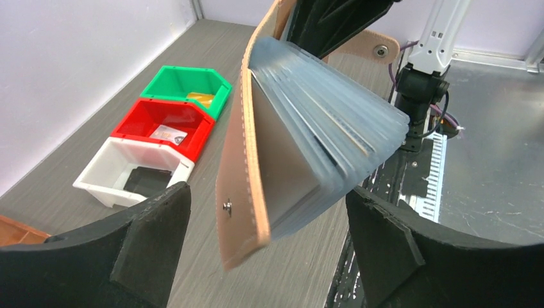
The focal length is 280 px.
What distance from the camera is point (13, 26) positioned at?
558mm

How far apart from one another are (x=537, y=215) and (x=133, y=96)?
3.042 feet

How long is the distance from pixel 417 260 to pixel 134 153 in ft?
1.974

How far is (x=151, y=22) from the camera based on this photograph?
85.3 centimetres

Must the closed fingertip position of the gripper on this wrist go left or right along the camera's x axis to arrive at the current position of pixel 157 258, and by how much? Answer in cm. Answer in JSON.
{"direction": "left", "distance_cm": 4.1}

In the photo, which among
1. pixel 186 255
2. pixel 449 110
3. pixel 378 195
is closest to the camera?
pixel 186 255

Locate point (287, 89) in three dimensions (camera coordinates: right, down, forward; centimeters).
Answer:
(0.6, -2.4, 10.2)

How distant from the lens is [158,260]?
4.20 inches

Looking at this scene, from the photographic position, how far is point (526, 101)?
62.5 centimetres

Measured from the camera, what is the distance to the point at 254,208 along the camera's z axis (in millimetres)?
78

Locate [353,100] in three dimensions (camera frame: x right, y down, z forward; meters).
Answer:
(0.030, -0.020, 0.101)

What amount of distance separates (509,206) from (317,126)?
1.856 feet

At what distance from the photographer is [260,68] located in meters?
0.105

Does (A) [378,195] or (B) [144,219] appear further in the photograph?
(A) [378,195]

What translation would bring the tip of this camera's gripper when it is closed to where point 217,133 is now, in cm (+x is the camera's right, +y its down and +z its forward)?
(-12.6, -7.1, 50.4)

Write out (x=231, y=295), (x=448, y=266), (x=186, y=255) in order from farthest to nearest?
(x=186, y=255) → (x=231, y=295) → (x=448, y=266)

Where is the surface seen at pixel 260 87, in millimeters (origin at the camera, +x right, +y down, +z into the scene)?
(-4, -25, 100)

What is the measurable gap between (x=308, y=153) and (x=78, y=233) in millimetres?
75

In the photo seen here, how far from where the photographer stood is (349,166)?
0.090 meters

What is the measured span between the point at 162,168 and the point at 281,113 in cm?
55.5

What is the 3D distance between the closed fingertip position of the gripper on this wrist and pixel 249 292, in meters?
0.352

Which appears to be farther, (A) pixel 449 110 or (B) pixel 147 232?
(A) pixel 449 110

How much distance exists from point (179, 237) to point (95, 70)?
2.563ft

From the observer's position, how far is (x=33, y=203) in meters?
0.578

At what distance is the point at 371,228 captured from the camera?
0.360ft

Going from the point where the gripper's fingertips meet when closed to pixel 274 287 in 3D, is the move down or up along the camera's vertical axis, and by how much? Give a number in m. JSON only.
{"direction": "down", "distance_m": 0.192}

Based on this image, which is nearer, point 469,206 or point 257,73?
point 257,73
